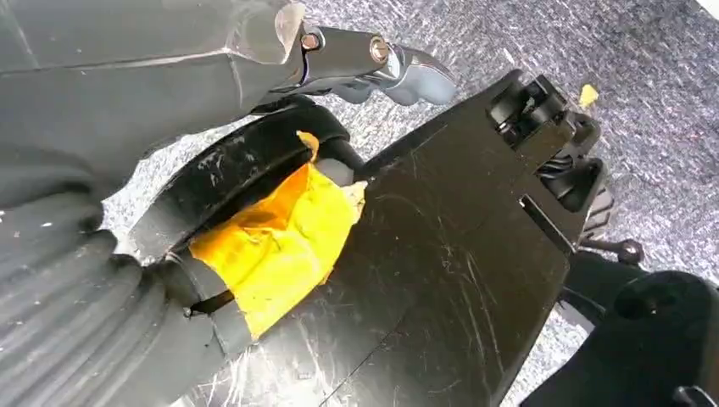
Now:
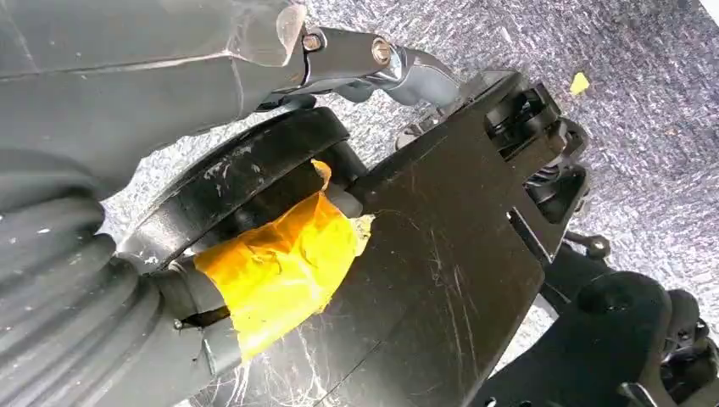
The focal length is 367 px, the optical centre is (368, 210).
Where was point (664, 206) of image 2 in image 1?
[698, 212]
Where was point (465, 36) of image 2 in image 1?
[468, 60]
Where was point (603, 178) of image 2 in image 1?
[627, 188]
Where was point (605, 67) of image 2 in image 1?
[613, 76]
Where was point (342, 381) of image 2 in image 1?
[349, 377]
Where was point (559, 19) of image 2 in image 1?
[558, 36]
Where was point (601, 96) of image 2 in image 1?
[613, 105]
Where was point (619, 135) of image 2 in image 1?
[637, 142]
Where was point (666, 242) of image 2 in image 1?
[708, 251]
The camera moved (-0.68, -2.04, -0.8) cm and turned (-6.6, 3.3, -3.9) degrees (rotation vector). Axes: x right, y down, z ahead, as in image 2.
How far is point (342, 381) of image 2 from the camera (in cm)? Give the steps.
Match in image 1: (349, 377)
Lens distortion: small
Corrected for the turn = (349, 377) rotated by (6.6, -3.3, 3.9) degrees = (320, 327)
Shift in y = 327 - 381 = -54 px
Pixels from centre = 327 - 210 = 117 px
Depth = (focal length * move down - pixels from centre * move ahead) / shift = (367 * (-2.04) - 117 * (-0.8)) / (-54) = (-748.68 - (-93.6)) / (-54) = -655.08 / (-54) = 12.1 cm
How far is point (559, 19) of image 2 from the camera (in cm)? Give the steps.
Match in image 1: (558, 36)
Lens distortion: small
Corrected for the turn = (558, 36) rotated by (6.6, -3.3, 3.9) degrees = (556, 1)
Shift in y = 1 - 19 = -18 px
Pixels from centre = 1 - 210 = -209 px
Depth = (focal length * move down - pixels from centre * move ahead) / shift = (367 * (-2.04) - (-209) * (-0.8)) / (-18) = (-748.68 - 167.2) / (-18) = -915.88 / (-18) = 50.9 cm
